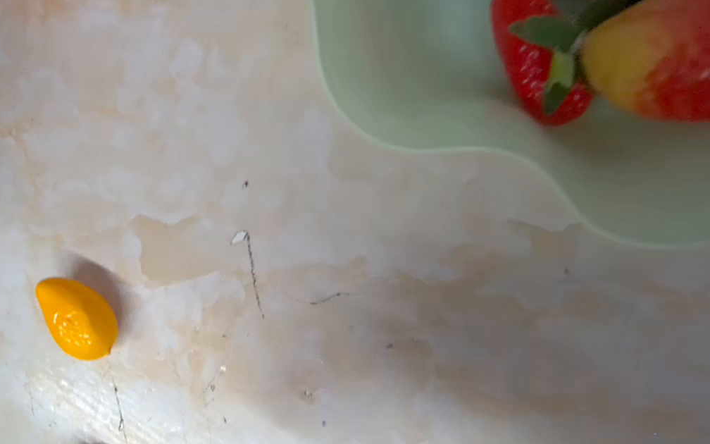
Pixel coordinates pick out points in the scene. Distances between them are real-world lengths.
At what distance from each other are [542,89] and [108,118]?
16.9 centimetres

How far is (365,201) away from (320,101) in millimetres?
44

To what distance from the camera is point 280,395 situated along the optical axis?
190 mm

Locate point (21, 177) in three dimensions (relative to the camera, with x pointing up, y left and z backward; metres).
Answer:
(0.020, 0.154, -0.190)

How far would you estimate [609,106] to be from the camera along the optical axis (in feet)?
0.620

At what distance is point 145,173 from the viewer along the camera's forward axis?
19.5 cm

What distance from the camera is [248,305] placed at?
7.58 inches

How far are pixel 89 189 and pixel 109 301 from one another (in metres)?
0.049

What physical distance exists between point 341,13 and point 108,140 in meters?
0.118

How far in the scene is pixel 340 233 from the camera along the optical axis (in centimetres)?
19.8

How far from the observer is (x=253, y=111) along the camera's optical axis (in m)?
0.201

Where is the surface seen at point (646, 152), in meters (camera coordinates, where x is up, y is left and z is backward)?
(0.019, -0.083, -0.174)

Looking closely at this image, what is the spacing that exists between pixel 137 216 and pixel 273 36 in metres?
0.094

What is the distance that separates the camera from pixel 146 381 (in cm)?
18.6

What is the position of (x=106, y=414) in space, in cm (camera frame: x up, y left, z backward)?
(-7.9, 10.6, -18.3)

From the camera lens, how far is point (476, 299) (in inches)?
7.85

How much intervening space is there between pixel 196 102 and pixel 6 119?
95mm

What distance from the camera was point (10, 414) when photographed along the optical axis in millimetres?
180
